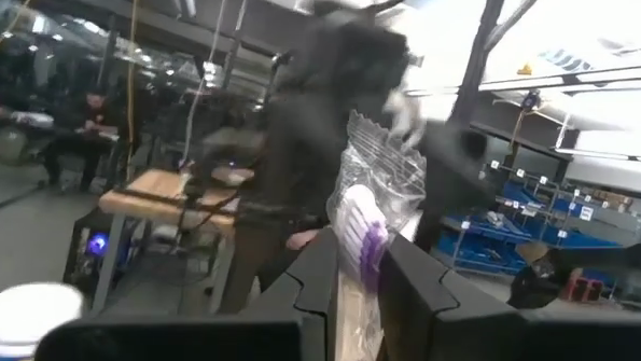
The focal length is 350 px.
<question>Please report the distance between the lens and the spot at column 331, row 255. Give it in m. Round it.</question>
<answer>Roughly 0.08 m.</answer>
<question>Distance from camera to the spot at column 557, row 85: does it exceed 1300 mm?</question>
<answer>Yes</answer>
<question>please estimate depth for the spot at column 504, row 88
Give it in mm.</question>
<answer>Estimated at 3213 mm.</answer>
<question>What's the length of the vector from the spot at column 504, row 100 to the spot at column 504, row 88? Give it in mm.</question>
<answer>Close to 2308 mm.</answer>
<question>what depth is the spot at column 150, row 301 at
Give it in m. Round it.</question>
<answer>The depth is 2.17 m.</answer>
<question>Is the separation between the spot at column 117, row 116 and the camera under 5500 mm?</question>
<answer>Yes</answer>
